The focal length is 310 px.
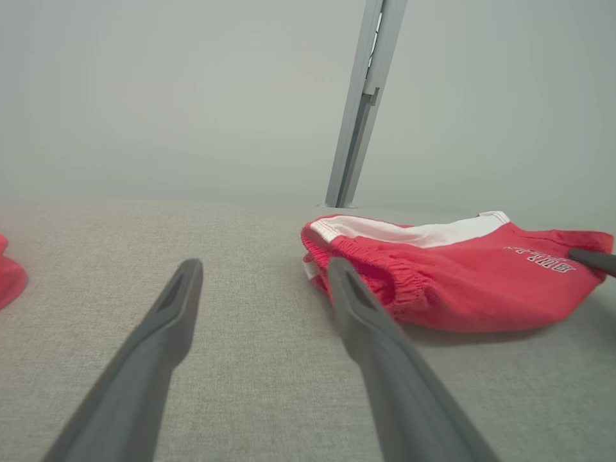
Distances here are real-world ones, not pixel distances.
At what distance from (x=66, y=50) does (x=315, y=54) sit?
0.451 metres

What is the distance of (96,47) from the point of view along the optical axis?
521 mm

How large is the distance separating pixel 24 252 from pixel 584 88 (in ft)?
3.405

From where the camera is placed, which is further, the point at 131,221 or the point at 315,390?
the point at 131,221

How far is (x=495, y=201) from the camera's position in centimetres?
85.3

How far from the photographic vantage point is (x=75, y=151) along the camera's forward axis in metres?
0.596

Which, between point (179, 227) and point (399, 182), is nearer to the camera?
point (179, 227)

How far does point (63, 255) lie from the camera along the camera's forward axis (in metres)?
0.264

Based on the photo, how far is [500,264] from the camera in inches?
12.44

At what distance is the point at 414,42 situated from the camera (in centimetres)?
63.2

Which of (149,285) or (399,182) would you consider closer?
(149,285)

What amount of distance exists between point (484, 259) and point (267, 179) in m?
0.494

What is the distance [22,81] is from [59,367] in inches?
24.53

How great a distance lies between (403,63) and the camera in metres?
0.649

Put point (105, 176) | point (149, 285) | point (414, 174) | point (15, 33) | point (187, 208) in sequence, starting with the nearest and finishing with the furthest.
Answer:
point (149, 285) < point (187, 208) < point (15, 33) < point (105, 176) < point (414, 174)

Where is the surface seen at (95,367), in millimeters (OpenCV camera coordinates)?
(-133, 86, 178)

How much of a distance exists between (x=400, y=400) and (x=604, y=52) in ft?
3.158

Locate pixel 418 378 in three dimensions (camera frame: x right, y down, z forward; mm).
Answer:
(22, 30, 66)

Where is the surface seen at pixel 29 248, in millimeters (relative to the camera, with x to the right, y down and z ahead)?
(-267, 16, 268)

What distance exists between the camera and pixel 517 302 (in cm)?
24.9

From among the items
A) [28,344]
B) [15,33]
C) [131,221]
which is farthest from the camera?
[15,33]

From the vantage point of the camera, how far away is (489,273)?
30.1 cm

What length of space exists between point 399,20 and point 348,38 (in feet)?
0.327
